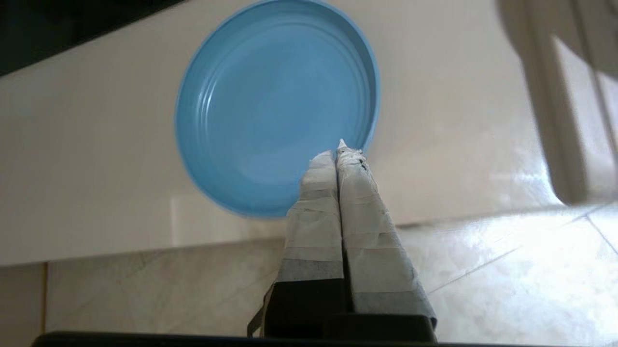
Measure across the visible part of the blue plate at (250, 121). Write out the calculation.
Physical size ~ 19.7 cm
Endpoints: (188, 172), (360, 32)
Apparent size = sqrt((360 - 188)**2 + (172 - 32)**2) = 222 px
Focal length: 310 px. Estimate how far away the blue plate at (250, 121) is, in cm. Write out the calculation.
Depth = focal length * physical size / apparent size = 310 * 19.7 / 222 = 27.5 cm
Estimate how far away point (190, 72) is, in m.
0.308
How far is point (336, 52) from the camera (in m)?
0.279
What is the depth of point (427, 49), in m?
0.256
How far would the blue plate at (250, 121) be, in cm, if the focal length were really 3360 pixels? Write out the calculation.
Depth = focal length * physical size / apparent size = 3360 * 19.7 / 222 = 298.2 cm
